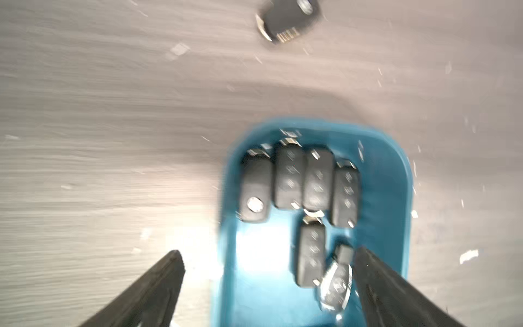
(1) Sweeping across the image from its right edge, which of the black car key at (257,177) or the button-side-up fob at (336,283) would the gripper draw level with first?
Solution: The button-side-up fob.
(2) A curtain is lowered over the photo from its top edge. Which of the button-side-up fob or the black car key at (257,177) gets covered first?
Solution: The black car key.
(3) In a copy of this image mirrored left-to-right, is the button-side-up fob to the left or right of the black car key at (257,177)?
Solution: Left.
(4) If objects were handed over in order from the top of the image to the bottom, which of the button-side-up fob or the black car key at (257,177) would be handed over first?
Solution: The black car key.
